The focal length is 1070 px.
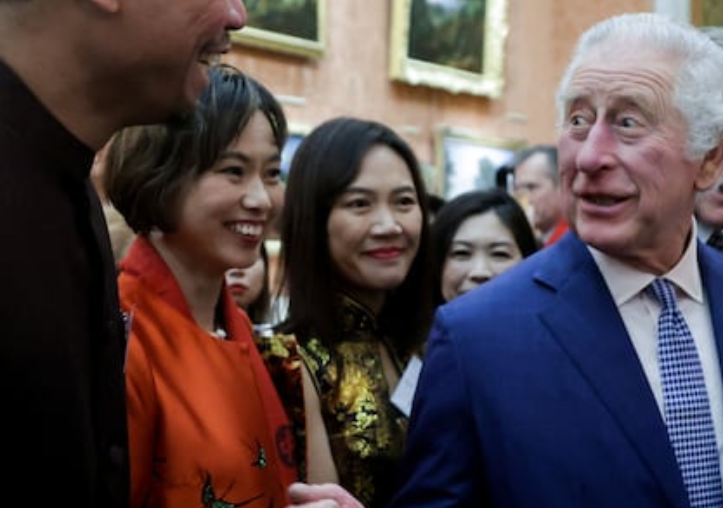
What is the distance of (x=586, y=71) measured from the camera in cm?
212

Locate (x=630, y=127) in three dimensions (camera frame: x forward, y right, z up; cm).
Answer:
(209, 51, 24)

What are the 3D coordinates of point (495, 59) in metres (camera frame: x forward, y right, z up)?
(10.90, 1.34, 1.96)

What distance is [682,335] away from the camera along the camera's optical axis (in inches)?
81.3

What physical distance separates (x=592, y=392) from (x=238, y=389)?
665 mm

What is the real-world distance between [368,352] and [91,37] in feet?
5.71

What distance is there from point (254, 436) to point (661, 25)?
3.67 feet

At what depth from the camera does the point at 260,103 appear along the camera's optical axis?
228 centimetres

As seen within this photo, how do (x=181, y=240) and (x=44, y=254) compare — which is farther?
(x=181, y=240)

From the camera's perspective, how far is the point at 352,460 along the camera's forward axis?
2612mm

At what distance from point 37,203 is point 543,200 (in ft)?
15.8

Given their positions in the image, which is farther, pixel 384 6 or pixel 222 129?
pixel 384 6

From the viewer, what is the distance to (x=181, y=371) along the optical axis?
2010 millimetres

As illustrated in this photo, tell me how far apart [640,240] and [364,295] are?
105cm

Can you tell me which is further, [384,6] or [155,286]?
[384,6]

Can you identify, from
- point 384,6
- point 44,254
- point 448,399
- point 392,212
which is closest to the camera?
point 44,254

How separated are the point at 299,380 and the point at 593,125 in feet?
2.64

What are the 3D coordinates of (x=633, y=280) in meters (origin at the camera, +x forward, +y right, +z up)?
(2.07, 0.51, -0.05)

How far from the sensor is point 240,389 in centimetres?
210

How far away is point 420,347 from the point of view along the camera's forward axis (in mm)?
3055

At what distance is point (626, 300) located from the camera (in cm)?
207

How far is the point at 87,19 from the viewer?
1.20 m

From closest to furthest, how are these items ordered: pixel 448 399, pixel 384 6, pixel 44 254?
pixel 44 254 < pixel 448 399 < pixel 384 6
